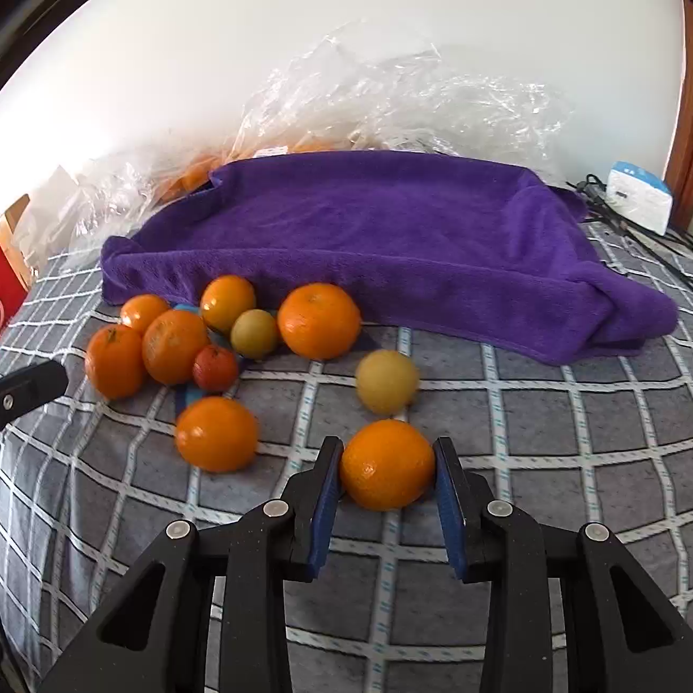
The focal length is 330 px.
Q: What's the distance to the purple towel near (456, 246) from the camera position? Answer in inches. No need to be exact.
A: Close to 8 inches.
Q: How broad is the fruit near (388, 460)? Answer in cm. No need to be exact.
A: 3 centimetres, roughly.
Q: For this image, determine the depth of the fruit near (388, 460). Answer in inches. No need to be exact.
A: Its depth is about 4 inches.
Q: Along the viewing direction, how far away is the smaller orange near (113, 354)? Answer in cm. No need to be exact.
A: Around 13 centimetres.
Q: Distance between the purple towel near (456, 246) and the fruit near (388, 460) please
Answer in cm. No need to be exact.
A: They're about 17 centimetres apart.
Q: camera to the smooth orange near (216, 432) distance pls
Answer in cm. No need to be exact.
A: The depth is 11 centimetres.
